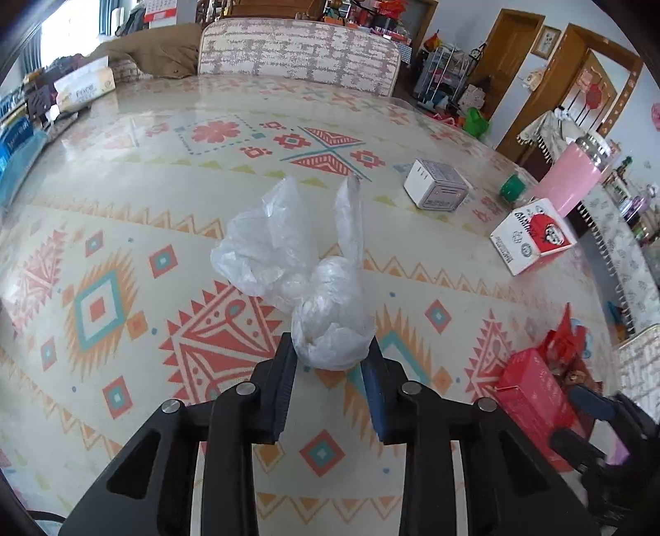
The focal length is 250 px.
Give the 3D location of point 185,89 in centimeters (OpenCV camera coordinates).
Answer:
(-24.0, -30.9, 28.8)

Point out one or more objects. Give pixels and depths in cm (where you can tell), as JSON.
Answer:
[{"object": "crumpled clear plastic bag", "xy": [289, 256]}, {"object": "patterned table", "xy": [124, 186], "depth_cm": 16.1}]

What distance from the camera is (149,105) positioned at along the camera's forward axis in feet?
0.812

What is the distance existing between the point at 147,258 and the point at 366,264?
14.9 centimetres

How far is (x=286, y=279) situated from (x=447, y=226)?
0.554 feet

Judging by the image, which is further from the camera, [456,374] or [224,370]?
[456,374]

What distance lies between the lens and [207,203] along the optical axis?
0.556 ft

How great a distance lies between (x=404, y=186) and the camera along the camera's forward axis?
0.232m

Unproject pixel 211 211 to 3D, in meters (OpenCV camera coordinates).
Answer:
(-0.085, -0.045, 0.166)

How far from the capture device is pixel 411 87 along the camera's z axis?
9.721 ft

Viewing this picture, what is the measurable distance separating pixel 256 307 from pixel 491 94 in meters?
3.730

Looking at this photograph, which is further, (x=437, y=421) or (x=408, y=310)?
(x=408, y=310)

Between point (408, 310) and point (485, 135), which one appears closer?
point (408, 310)

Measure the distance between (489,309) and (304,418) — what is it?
164 mm

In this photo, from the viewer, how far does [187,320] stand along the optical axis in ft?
0.408

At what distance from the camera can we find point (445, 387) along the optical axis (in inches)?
5.36

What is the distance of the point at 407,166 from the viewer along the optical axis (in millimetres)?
256

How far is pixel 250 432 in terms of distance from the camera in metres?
0.063
